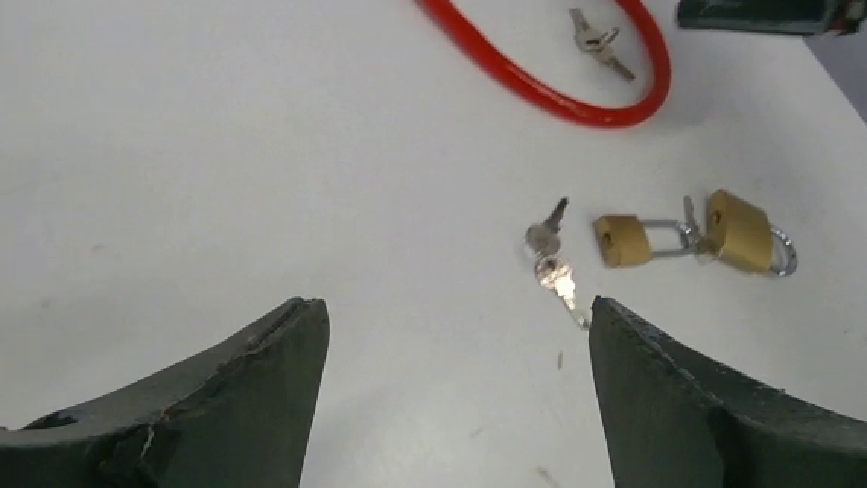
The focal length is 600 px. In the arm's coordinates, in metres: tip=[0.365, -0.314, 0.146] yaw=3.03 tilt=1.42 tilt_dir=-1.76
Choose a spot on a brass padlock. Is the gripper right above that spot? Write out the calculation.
Brass padlock: pixel (739, 230)
Where the gripper would land: (333, 417)
Error right in the image ≈ 0.242 m
Error up in the image ≈ 0.139 m
Image right, in the arm's axes = (cos(yaw), sin(yaw)) = (cos(3.03), sin(3.03)) = (-0.994, 0.111)
Image up, in the arm's axes = (-sin(yaw), cos(yaw)) = (-0.111, -0.994)
Move = error right · image right + error up · image up = 0.242 · (-0.994, 0.111) + 0.139 · (-0.111, -0.994) = (-0.256, -0.111) m
New position = tip + move = (0.365, -0.314) + (-0.256, -0.111) = (0.109, -0.425) m
Length of the move = √((-0.256)² + (-0.111)²) = 0.279 m
Lined up (within 0.02 m)? 0.279 ≥ 0.02, so no
